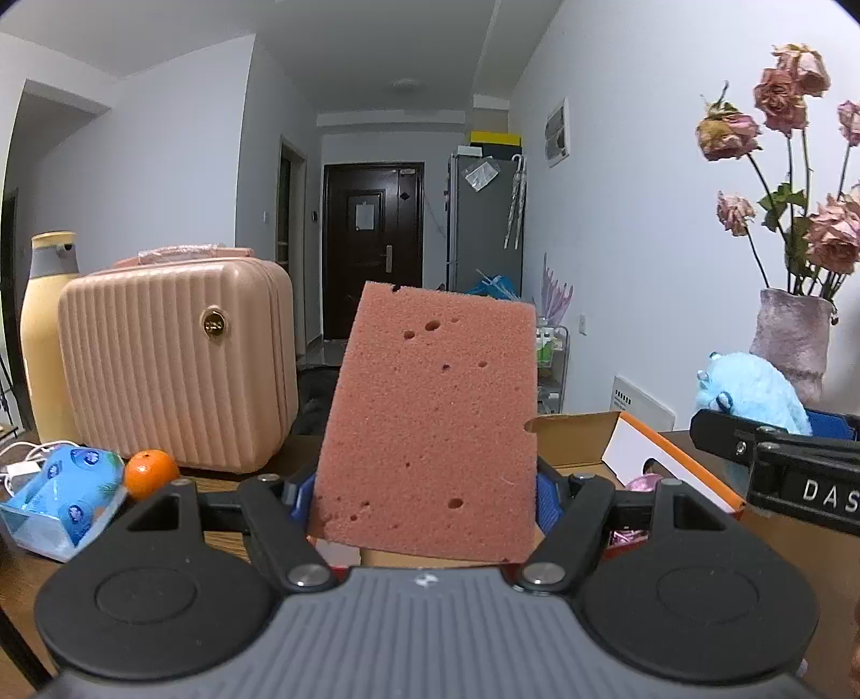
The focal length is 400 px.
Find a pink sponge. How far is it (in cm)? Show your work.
Pixel: (428, 452)
Edge pixels: (331, 410), (535, 437)
Apparent size = √((535 - 331)² + (437 - 410)²) = 206 px
Actual size ≈ 6.6 cm
Distance from the camera = focal length · actual size / apparent size = 400 · 6.6 / 206 = 12.8 cm
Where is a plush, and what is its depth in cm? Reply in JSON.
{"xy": [742, 384], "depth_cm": 14.0}
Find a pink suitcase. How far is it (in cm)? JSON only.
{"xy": [180, 355], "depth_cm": 35.5}
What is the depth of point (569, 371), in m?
1.936
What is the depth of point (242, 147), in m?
2.242
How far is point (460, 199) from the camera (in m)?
2.765
